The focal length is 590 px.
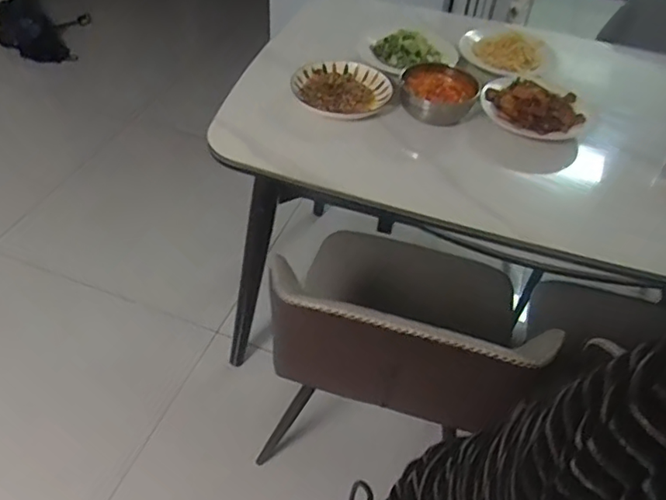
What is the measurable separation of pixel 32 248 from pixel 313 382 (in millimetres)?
1413

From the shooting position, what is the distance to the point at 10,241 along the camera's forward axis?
200.0cm

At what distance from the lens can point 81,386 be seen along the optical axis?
4.994 feet

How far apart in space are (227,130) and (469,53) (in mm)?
592

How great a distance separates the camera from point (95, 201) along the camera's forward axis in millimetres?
2135

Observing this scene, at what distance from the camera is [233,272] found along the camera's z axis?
187.9 centimetres

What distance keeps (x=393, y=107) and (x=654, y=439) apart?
3.326ft

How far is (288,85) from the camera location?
1.159 metres

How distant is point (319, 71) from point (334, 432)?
0.859 meters

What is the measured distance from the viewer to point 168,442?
1540mm

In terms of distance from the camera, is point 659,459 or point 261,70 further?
point 261,70

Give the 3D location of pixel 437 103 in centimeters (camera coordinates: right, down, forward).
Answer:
(19.9, -27.9, 112.0)

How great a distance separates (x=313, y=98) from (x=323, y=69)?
0.359 ft

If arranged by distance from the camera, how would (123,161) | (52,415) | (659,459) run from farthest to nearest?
1. (123,161)
2. (52,415)
3. (659,459)

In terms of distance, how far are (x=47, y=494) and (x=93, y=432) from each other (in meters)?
0.173

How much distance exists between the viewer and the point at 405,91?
1135 mm

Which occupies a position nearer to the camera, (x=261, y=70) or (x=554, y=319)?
(x=261, y=70)

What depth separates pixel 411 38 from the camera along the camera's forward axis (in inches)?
48.72

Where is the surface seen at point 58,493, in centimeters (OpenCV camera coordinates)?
(-68.4, 60.7, 146.4)

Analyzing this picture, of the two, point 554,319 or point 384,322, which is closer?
point 384,322

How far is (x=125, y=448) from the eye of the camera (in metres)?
1.518

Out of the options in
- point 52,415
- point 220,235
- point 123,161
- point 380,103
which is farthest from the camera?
point 123,161

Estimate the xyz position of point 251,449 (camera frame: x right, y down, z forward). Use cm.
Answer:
(-21.3, 52.0, 152.9)
